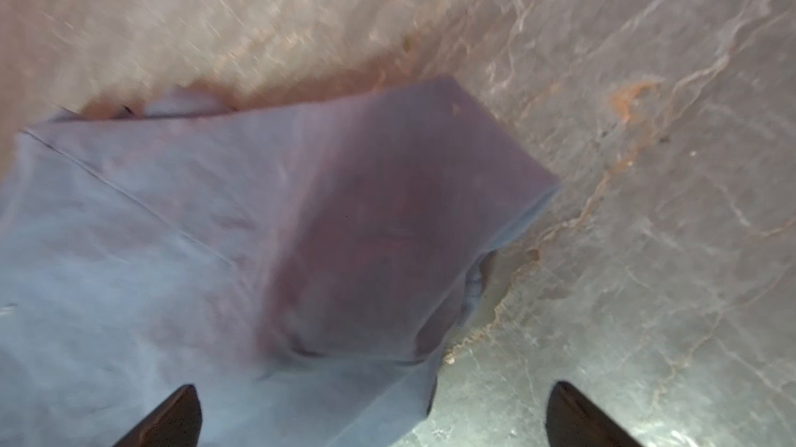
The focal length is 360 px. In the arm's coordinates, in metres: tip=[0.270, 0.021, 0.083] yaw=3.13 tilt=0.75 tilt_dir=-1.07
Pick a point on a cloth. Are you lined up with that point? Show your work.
Cloth: at (234, 253)
Where the gripper would land if lowered vertically: (430, 349)
Gap right in the image ≈ -0.074 m
Gap up in the image ≈ 0.039 m
Image right, in the arm's axes = (cos(yaw), sin(yaw)) = (cos(3.13), sin(3.13)) = (-1.000, 0.012)
Image up, in the arm's axes = (-sin(yaw), cos(yaw)) = (-0.012, -1.000)
Move = gap right * image right + gap up * image up = -0.074 * (-1.000, 0.012) + 0.039 * (-0.012, -1.000) = (0.074, -0.040) m
Target = tip + move = (0.270, 0.021) + (0.074, -0.040) = (0.344, -0.019) m
Length of the move = sqrt(0.074^2 + (-0.040)^2) = 0.084 m
Lined up (within 0.02 m)? 0.084 >= 0.02, so no
